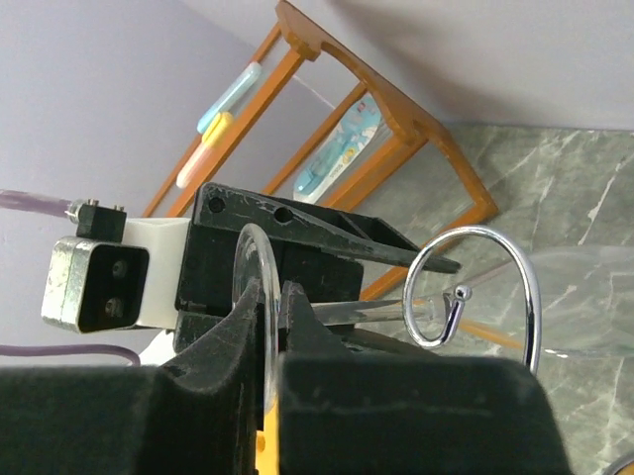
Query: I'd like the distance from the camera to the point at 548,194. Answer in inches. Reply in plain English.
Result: 19 in.
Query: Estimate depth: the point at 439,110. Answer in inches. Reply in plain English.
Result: Close to 25 in.
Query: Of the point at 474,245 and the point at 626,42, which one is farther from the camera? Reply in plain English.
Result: The point at 474,245 lies farther out.
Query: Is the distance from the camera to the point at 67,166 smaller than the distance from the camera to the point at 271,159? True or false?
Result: true
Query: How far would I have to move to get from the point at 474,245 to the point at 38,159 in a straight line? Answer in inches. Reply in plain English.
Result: 25 in
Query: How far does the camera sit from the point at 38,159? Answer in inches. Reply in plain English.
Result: Roughly 24 in.
